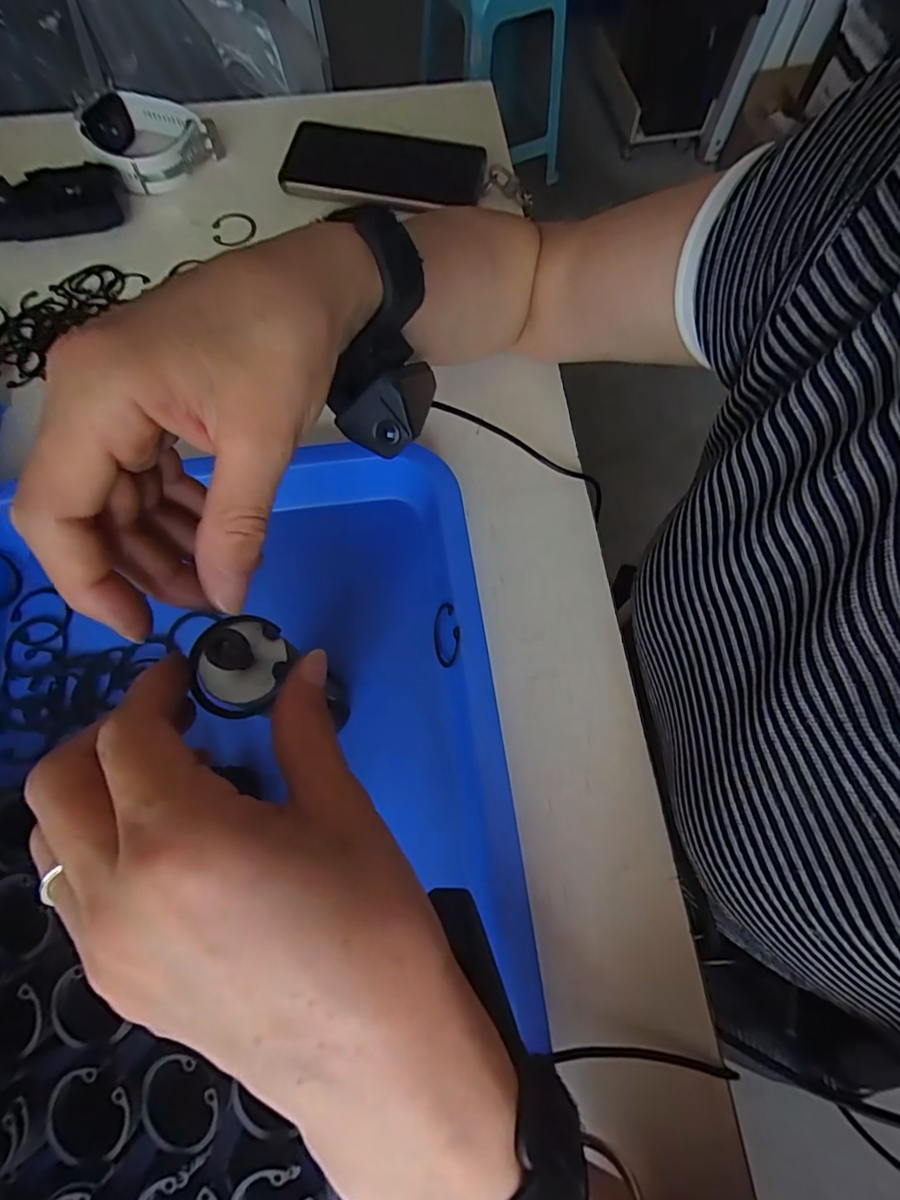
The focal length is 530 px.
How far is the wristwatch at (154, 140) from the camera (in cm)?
43.8
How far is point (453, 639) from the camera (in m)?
0.293
